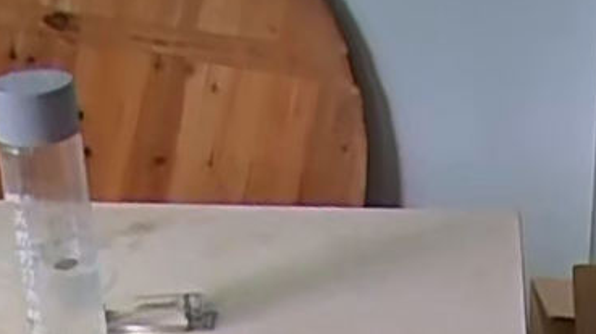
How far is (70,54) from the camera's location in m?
1.540

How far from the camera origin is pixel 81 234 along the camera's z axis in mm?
665

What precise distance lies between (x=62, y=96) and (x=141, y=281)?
0.254 m

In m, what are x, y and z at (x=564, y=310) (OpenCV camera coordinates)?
(0.327, 0.177, 1.172)

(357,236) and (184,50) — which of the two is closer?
(357,236)

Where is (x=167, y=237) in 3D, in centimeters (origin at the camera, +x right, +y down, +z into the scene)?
(-12.2, 6.6, 87.4)

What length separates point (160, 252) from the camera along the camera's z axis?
0.859m

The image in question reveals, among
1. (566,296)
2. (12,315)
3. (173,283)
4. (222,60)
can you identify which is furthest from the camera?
(222,60)

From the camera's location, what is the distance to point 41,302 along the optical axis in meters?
0.633

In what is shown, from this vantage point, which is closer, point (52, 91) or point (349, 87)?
point (52, 91)

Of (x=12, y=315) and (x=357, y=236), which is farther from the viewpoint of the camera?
(x=357, y=236)

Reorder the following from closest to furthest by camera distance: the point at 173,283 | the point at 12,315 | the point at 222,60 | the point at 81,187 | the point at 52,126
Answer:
the point at 52,126
the point at 81,187
the point at 12,315
the point at 173,283
the point at 222,60

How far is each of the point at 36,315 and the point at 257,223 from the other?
28.4 centimetres

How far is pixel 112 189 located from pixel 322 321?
1085 millimetres

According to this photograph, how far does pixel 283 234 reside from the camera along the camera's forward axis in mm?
862

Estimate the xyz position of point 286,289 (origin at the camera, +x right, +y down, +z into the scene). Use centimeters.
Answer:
(-0.9, 10.2, 78.1)

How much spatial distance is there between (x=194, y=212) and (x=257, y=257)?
0.112 metres

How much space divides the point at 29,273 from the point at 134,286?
0.188m

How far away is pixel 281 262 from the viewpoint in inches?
32.24

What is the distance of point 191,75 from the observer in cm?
156.0

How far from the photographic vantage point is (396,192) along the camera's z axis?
1864mm

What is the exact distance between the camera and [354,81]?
1.506 metres

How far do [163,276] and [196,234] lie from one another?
57mm
